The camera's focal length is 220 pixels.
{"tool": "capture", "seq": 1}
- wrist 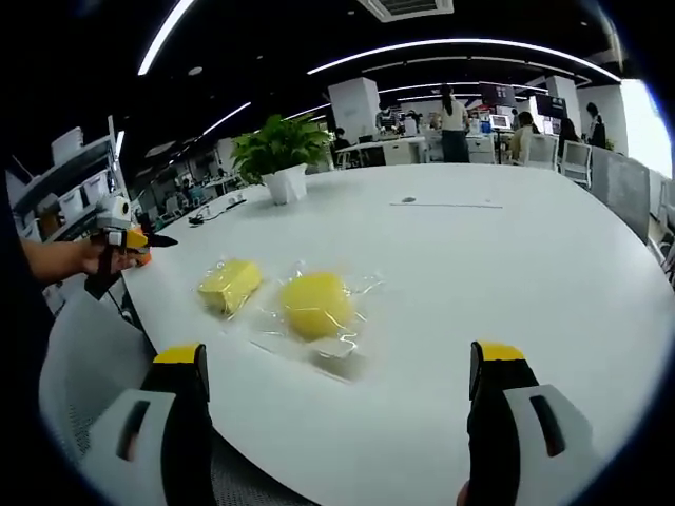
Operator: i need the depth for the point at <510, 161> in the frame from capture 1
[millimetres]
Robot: 2554 millimetres
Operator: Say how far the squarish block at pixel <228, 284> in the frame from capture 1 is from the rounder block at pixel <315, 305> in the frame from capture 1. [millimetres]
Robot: 167 millimetres
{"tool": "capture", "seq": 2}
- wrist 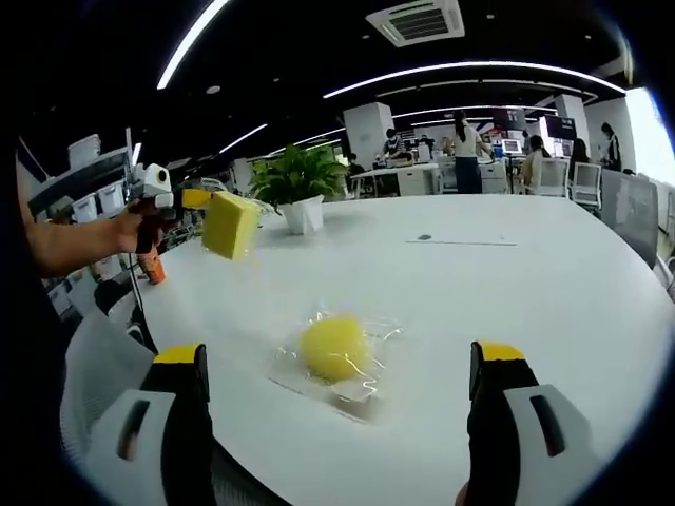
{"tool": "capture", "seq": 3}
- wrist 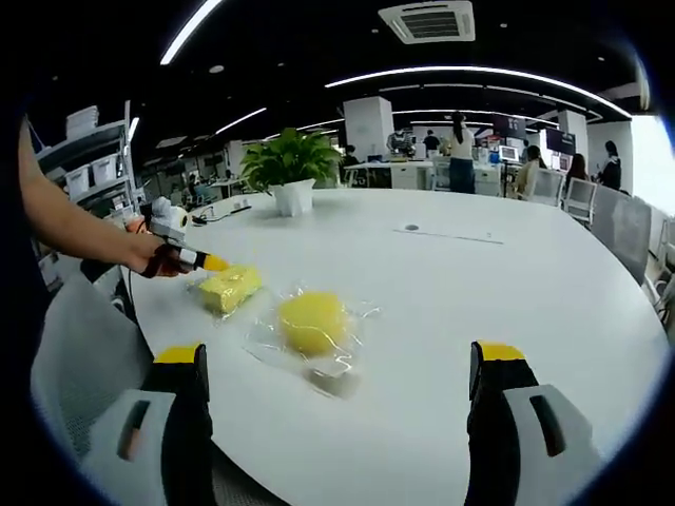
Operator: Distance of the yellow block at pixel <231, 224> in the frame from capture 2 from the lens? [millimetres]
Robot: 289 millimetres
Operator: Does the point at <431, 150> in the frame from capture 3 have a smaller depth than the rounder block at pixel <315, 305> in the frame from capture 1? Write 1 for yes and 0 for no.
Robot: 0
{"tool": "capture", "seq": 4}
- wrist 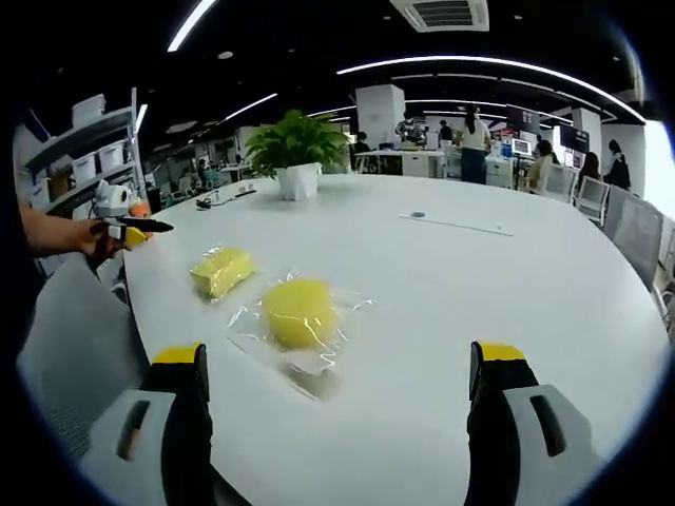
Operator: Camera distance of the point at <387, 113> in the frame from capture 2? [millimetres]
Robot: 4840 millimetres
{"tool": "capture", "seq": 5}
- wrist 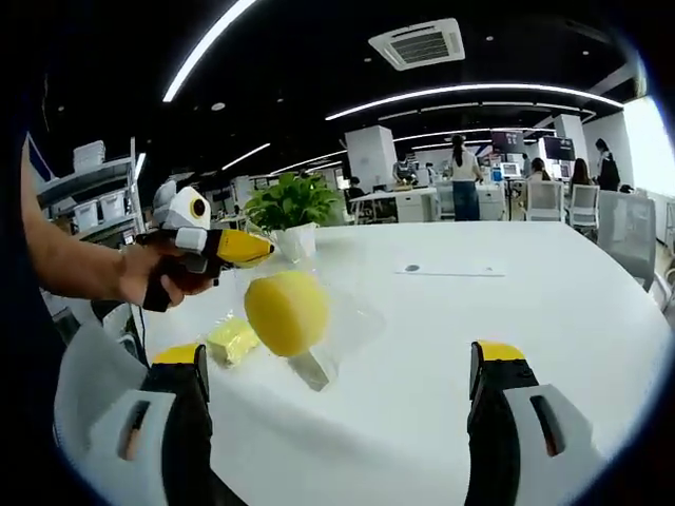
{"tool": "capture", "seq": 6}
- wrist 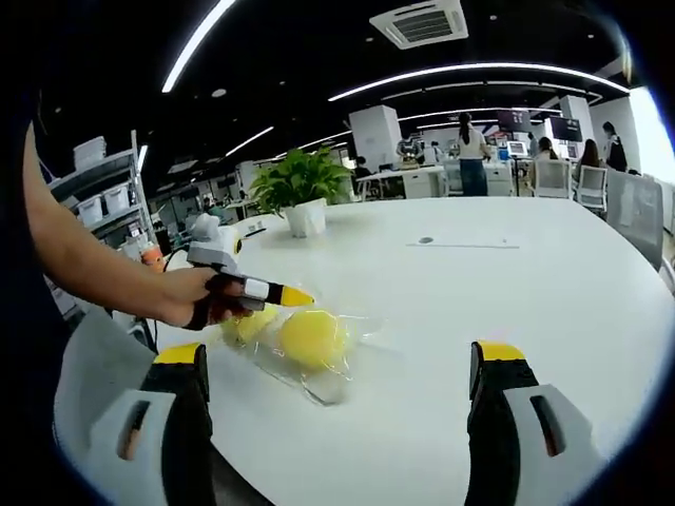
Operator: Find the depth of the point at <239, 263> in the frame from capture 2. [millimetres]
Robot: 684 millimetres
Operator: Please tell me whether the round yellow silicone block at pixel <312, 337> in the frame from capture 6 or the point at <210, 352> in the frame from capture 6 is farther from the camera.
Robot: the point at <210, 352> in the frame from capture 6
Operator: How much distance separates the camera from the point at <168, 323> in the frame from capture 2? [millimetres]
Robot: 402 millimetres
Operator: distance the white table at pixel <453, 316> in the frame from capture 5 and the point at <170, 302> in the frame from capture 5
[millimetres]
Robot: 430 millimetres
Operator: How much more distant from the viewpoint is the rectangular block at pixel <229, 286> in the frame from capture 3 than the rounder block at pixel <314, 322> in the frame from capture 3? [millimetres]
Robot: 82 millimetres
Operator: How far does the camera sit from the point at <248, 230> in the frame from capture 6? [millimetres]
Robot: 1228 millimetres
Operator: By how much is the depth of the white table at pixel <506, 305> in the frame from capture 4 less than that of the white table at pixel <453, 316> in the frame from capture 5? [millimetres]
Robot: 118 millimetres
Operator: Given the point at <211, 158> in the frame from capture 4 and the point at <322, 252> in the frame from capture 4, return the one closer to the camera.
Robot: the point at <322, 252> in the frame from capture 4
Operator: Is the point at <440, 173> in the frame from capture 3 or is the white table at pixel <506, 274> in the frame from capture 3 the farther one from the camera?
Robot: the point at <440, 173> in the frame from capture 3
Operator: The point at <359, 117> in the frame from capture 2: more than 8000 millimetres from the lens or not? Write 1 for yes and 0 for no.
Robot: 0
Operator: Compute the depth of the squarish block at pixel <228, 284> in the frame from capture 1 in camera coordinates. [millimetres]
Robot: 312 millimetres
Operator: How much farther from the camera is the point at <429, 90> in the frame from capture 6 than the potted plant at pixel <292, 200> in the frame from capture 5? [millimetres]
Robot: 3081 millimetres
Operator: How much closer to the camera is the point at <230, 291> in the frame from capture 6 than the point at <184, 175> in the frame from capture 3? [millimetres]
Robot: 4822 millimetres
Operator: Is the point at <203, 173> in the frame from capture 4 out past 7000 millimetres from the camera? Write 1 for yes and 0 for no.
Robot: 0
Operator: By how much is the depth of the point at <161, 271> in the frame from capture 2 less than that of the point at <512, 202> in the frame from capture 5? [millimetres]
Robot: 2041 millimetres
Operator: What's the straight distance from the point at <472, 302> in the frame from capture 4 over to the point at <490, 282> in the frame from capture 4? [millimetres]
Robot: 61 millimetres
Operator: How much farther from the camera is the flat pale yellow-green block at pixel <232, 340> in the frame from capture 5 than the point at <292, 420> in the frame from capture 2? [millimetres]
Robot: 140 millimetres
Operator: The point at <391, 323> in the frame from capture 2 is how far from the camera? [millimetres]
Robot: 303 millimetres
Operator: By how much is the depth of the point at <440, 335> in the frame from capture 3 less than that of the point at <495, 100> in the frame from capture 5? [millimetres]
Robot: 2870 millimetres
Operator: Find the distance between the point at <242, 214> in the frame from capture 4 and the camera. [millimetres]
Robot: 719 millimetres
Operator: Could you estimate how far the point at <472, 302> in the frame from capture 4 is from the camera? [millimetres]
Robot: 243 millimetres
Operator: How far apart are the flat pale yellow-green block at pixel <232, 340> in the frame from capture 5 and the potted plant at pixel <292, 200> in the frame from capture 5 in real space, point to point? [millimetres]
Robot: 532 millimetres
